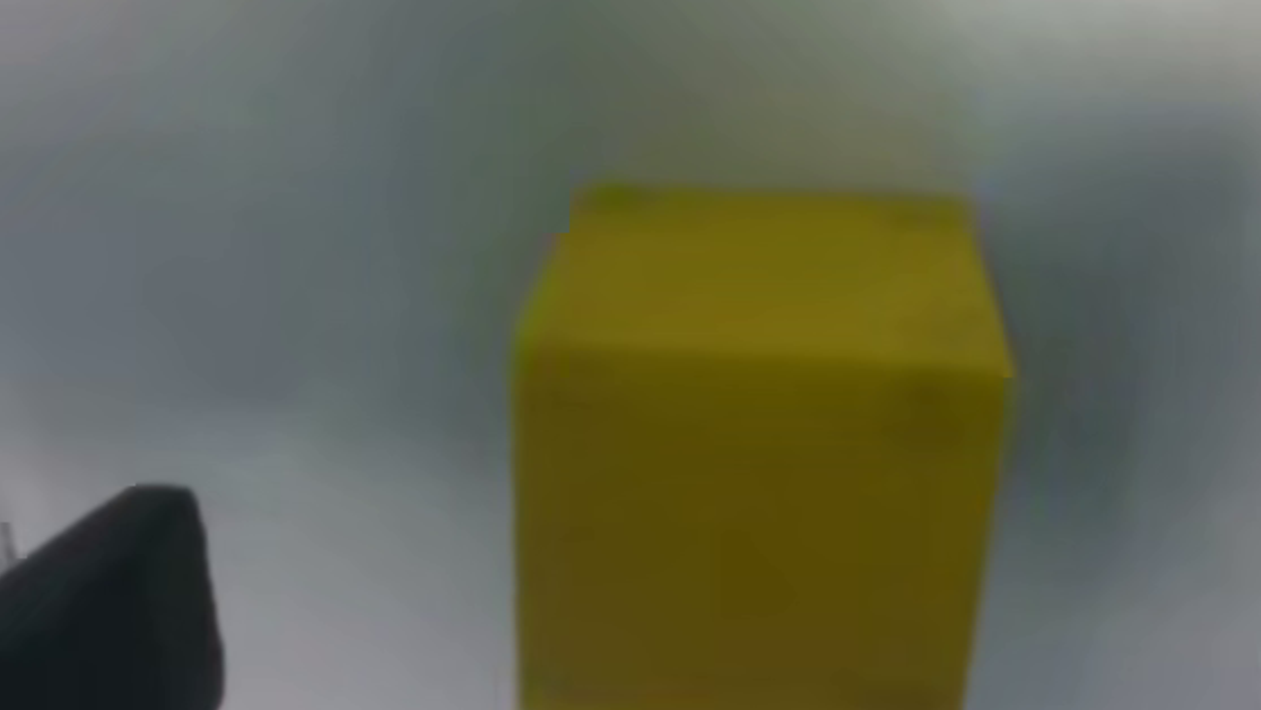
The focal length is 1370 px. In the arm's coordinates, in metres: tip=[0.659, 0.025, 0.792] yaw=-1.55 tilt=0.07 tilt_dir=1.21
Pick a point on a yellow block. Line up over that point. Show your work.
Yellow block: pixel (767, 376)
Spot straight below the gripper: (766, 489)
Offset right in the image ≈ -0.001 m
Offset up in the image ≈ 0.012 m
Image right, in the arm's axes = (cos(yaw), sin(yaw)) = (cos(-1.55), sin(-1.55)) = (0.021, -1.000)
Image up, in the arm's axes = (-sin(yaw), cos(yaw)) = (1.000, 0.021)
Move = offset right × image right + offset up × image up = -0.001 × (0.021, -1.000) + 0.012 × (1.000, 0.021) = (0.012, 0.001) m
New position = tip + move = (0.659, 0.025) + (0.012, 0.001) = (0.671, 0.026) m
Distance to move = √(0.012² + 0.001²) = 0.012 m
Lined up already (within 0.02 m)? 0.012 < 0.02, so yes
